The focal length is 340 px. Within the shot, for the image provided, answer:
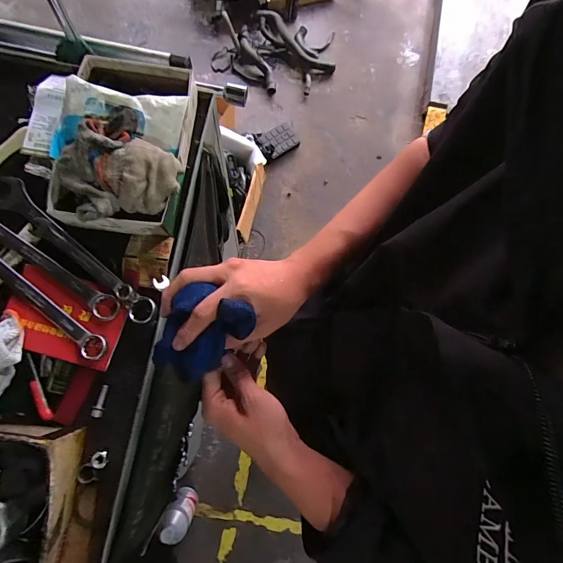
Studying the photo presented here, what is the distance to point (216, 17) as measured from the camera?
66.58 inches

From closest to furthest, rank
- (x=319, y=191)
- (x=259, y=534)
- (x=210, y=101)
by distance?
1. (x=210, y=101)
2. (x=259, y=534)
3. (x=319, y=191)

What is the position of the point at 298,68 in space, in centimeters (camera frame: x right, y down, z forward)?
(8.2, -104.1, 167.8)

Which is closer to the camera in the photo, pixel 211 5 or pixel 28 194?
pixel 28 194

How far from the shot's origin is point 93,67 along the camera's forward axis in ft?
1.522

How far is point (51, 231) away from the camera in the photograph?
1.457ft

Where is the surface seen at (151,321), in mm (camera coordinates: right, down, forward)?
(-164, 50, 433)

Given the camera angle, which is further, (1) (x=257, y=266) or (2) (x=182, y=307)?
(1) (x=257, y=266)

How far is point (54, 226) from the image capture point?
44.7cm

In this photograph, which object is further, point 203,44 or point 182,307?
point 203,44

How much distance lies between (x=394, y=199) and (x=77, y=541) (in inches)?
20.51

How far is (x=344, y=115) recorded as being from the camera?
1.629m

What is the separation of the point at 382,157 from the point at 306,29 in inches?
29.50

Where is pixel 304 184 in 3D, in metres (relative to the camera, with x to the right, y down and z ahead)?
(0.103, -0.442, 1.573)

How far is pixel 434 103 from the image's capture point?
5.107ft

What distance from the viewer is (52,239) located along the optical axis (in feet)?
1.449

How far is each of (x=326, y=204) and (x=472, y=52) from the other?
0.982m

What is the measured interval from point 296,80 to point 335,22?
1.256ft

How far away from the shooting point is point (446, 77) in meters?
1.601

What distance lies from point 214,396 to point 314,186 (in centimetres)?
137.0

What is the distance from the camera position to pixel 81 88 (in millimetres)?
415

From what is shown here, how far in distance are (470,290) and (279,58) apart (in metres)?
1.847

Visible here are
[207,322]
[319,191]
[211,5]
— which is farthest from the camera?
[211,5]
